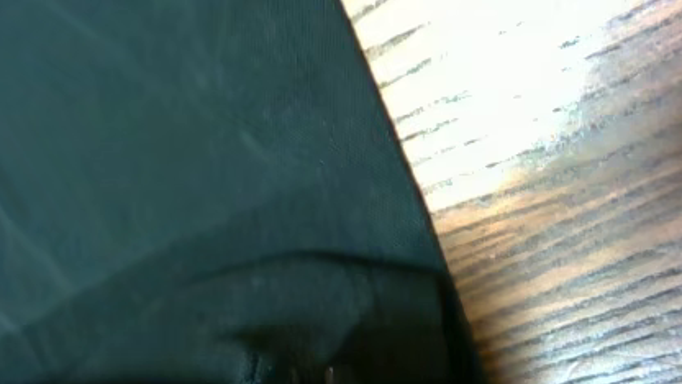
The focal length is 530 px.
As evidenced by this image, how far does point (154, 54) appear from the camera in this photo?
15.3 centimetres

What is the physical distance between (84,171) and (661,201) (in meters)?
0.169

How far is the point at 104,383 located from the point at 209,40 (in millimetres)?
141

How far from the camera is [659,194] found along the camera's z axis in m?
0.112

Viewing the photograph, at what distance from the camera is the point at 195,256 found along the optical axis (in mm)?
167

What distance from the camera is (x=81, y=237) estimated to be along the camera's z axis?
18.9 centimetres

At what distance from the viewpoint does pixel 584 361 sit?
126 mm

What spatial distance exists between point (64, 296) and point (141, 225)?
5.8 cm

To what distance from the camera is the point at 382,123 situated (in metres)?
0.131

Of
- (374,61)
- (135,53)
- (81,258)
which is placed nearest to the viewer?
(374,61)

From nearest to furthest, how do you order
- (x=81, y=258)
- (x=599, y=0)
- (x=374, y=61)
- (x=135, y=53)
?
(x=599, y=0) → (x=374, y=61) → (x=135, y=53) → (x=81, y=258)

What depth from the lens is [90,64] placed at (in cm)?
16.5

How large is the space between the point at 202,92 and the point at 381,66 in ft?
0.173

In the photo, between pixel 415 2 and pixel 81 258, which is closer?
pixel 415 2

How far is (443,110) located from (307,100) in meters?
0.035

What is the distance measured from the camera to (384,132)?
0.131 metres

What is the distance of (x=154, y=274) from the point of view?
0.582ft

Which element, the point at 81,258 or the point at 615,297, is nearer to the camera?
the point at 615,297

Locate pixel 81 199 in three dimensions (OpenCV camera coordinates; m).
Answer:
(-0.093, 0.003, 0.185)

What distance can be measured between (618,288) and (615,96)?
4.2 cm

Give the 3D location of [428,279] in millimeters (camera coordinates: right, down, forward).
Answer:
(22, 22, 134)

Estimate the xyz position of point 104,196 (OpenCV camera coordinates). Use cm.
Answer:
(-8.2, 0.1, 17.9)
